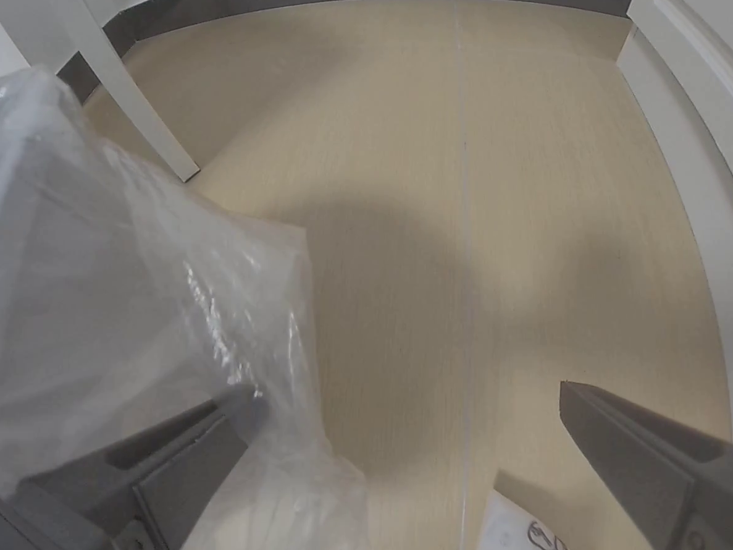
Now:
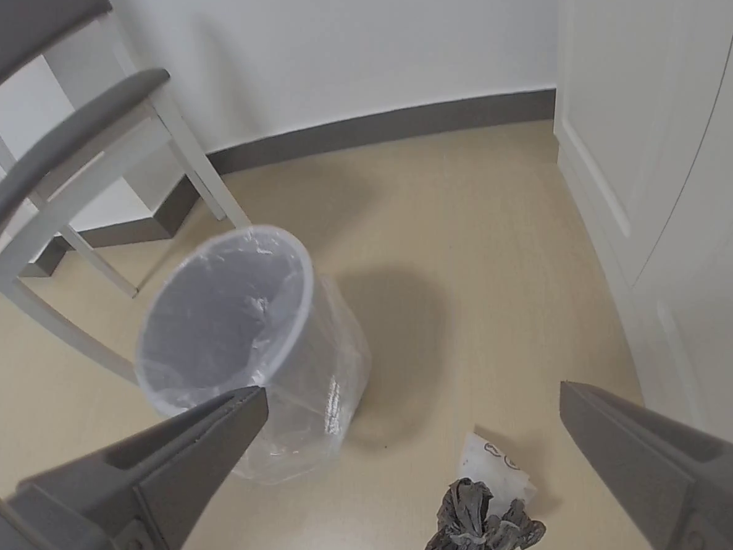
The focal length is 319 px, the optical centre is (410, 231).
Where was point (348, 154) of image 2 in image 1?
[316, 8]
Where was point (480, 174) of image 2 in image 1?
[510, 52]
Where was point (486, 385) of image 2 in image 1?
[522, 399]
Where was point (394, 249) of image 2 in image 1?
[370, 138]
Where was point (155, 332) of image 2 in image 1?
out of view
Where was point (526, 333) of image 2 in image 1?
[590, 309]
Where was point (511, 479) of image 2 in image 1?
out of view
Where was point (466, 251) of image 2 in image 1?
[492, 155]
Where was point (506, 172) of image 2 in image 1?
[547, 57]
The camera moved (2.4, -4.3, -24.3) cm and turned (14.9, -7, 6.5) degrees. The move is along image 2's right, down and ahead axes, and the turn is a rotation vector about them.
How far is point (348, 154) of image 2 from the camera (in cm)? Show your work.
In image 1: (316, 8)
Lens distortion: too large to triangulate
Depth by eye: about 90.4 cm
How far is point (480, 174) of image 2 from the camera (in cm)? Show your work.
In image 1: (510, 52)
Lens distortion: too large to triangulate
Depth by eye: about 72.3 cm
